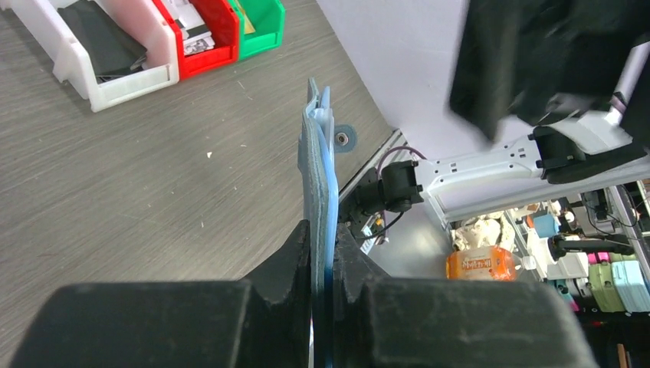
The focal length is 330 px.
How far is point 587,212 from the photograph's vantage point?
2.954 feet

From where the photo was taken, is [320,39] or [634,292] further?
[634,292]

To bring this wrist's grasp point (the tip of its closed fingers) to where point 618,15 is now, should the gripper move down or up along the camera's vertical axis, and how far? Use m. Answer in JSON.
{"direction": "up", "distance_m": 0.110}

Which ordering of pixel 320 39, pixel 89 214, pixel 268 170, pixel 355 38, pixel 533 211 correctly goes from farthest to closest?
pixel 533 211, pixel 355 38, pixel 320 39, pixel 268 170, pixel 89 214

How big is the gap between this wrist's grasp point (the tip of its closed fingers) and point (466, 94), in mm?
120

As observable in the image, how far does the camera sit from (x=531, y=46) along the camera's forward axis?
194 millimetres

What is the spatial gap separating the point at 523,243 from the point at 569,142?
1.052 metres

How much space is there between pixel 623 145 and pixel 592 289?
17.409ft

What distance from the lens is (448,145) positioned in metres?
0.875

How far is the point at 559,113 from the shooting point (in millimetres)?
212

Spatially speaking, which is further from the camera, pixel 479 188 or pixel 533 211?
pixel 533 211

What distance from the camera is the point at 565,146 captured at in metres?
0.488

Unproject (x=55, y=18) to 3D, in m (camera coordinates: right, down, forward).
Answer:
(-0.267, -0.167, 0.325)

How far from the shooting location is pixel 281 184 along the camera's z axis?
0.573 metres

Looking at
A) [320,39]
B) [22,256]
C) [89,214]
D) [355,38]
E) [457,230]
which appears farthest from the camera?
[457,230]

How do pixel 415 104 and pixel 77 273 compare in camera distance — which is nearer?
pixel 77 273

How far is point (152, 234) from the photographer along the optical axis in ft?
1.322

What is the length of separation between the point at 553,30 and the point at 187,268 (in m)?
0.433

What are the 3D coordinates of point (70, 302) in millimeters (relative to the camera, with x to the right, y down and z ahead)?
(-26, 12, 33)

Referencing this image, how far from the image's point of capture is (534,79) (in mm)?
201

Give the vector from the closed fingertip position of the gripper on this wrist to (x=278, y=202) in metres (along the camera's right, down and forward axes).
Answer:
(-0.075, 0.009, 0.407)

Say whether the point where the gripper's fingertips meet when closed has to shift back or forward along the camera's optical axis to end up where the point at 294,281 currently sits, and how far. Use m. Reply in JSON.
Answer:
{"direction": "back", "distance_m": 0.070}

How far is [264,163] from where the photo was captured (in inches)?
22.00

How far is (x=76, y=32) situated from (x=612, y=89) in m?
0.515

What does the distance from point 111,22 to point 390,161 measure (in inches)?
24.68

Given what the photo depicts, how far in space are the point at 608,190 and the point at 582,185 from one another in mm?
178

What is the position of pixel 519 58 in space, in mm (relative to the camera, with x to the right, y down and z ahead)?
(118, -77, 198)
